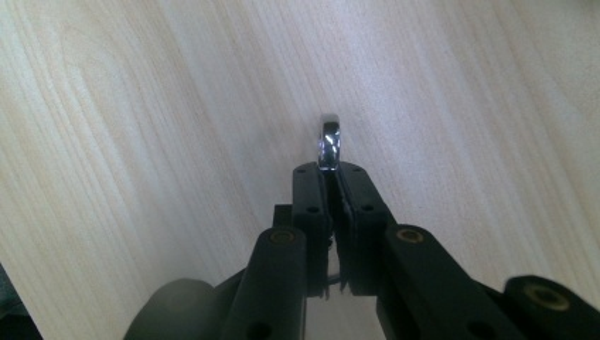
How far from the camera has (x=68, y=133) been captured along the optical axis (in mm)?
122

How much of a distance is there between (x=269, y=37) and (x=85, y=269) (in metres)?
0.12

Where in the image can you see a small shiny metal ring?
[329, 142]

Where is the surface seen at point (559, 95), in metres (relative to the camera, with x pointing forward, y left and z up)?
(0.113, -0.096, 0.027)

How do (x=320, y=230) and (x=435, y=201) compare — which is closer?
(x=320, y=230)

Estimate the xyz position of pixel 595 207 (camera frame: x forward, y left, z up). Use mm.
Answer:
(119, -115, -15)

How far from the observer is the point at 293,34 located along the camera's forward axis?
4.48 inches

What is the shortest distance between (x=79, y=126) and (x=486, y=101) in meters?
0.16

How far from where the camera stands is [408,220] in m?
0.12

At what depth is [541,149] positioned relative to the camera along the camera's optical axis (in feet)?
0.38

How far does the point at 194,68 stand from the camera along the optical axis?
0.12m

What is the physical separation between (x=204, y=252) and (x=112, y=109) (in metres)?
0.07

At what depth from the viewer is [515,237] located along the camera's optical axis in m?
0.12

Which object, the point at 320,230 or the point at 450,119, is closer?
the point at 320,230

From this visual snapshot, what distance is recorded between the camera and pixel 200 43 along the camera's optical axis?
116mm

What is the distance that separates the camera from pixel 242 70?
0.12m
